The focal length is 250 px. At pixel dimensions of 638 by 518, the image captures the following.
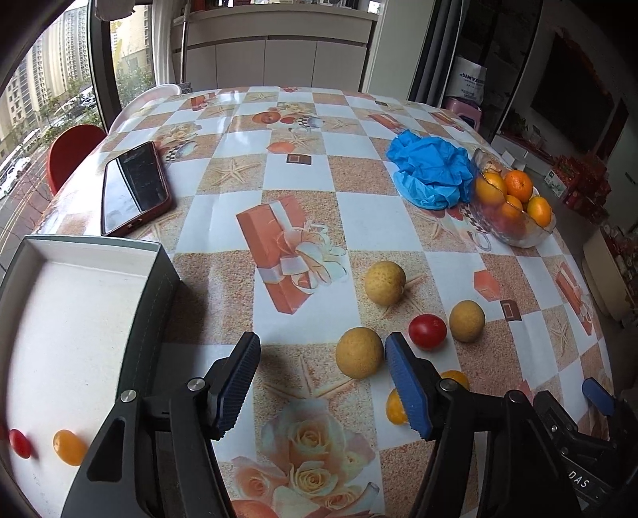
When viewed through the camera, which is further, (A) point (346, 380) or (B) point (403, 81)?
(B) point (403, 81)

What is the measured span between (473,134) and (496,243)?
341 mm

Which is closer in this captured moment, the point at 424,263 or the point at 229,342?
the point at 229,342

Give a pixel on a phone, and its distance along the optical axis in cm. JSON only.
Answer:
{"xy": [133, 187], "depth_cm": 18.0}

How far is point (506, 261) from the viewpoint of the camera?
0.196 m

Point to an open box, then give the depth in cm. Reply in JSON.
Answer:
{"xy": [159, 286], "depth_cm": 11.8}

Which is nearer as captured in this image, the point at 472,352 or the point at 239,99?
the point at 472,352

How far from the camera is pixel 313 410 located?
0.371ft

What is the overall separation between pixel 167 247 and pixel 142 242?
0.144 feet

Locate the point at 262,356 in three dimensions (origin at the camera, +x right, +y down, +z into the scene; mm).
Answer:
(-32, 46, 126)

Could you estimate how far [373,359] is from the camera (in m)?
0.113

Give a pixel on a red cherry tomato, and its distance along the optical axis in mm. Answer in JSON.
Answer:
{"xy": [426, 332], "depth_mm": 128}

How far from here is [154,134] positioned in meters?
0.261

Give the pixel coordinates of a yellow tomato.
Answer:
[69,447]

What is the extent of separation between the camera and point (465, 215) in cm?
22.3

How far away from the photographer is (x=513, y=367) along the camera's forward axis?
5.27 inches

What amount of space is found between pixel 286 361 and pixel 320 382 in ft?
0.071

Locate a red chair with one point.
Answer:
(69, 149)

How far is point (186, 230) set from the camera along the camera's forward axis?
0.168 m

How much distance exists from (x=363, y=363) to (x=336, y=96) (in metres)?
0.470

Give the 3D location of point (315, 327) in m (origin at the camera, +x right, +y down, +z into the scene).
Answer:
(-0.004, 0.032, 0.139)

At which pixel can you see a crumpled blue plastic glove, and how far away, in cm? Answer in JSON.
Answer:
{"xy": [432, 169], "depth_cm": 21.0}

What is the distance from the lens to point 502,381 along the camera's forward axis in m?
0.127
